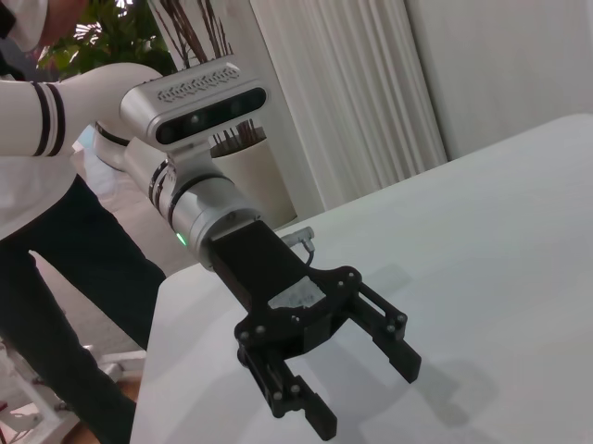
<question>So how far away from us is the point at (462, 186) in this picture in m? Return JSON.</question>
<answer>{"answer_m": 0.651}</answer>
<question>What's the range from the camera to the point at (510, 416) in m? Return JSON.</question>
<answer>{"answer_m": 0.333}</answer>
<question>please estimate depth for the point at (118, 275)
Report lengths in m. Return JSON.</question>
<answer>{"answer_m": 1.225}</answer>
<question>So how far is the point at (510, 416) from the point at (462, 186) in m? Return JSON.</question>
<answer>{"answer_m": 0.360}</answer>
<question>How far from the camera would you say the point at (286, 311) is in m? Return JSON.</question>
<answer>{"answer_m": 0.343}</answer>
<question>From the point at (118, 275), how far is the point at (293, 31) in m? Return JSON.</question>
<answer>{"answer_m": 0.787}</answer>
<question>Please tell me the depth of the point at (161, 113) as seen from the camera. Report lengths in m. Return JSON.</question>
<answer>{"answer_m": 0.385}</answer>
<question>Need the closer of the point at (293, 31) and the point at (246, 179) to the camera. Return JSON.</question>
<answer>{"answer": "point at (293, 31)"}</answer>
